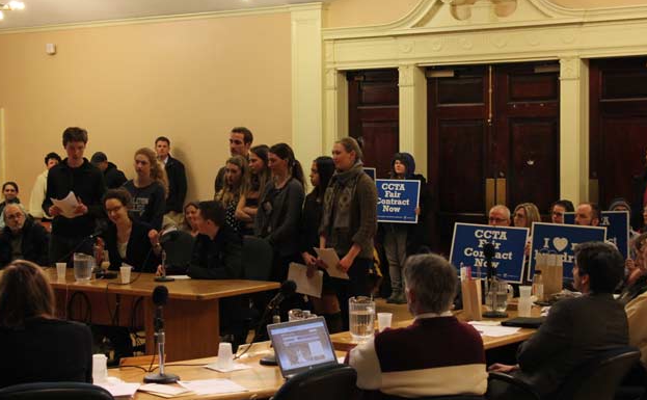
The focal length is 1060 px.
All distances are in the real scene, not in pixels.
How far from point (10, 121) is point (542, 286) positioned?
8302 millimetres

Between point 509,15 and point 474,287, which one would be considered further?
point 509,15

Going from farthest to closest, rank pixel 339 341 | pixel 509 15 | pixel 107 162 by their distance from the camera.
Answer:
pixel 107 162 → pixel 509 15 → pixel 339 341

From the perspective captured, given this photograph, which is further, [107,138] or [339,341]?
[107,138]

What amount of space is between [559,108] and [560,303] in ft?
17.7

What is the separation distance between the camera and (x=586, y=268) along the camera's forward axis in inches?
173

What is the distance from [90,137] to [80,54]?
3.08ft

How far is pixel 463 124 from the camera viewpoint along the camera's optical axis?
9.93 metres

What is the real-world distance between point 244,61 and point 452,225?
8.91 feet

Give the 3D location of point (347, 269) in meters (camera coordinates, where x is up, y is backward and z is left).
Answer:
(-0.44, -6.68, -0.15)

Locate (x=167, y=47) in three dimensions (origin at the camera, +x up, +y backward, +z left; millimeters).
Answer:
(1621, -11254, 1654)

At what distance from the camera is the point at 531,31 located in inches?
365

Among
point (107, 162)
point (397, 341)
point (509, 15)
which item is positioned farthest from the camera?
point (107, 162)

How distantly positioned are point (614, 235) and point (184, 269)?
9.46 feet

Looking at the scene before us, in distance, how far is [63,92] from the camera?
12.0 meters

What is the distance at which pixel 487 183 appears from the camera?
977 cm

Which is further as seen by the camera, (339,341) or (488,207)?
(488,207)

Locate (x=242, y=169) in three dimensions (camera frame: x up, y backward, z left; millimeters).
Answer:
(216, -7612, 582)

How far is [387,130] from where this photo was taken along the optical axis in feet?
33.7

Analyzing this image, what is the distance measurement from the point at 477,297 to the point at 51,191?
3638 mm

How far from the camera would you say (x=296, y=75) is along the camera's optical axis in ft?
34.2

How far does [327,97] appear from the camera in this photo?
1035 cm

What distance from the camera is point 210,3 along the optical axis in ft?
35.3
